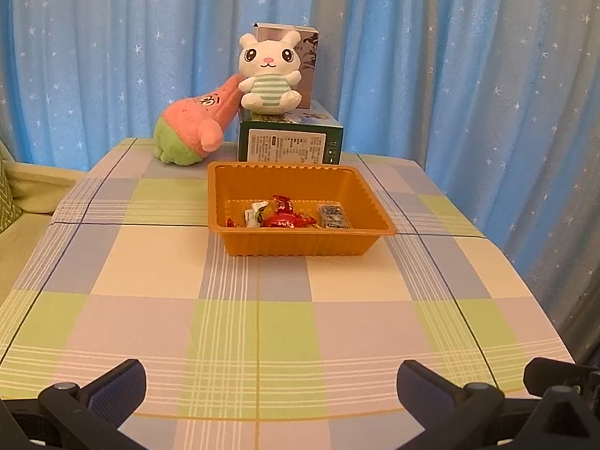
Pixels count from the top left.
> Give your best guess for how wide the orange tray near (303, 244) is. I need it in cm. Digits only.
27.4
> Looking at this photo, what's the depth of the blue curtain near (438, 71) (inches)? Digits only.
34.6
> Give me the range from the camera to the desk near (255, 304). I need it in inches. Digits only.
19.3
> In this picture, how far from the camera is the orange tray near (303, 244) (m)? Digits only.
0.556
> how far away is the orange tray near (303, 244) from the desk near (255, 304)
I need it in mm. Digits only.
123
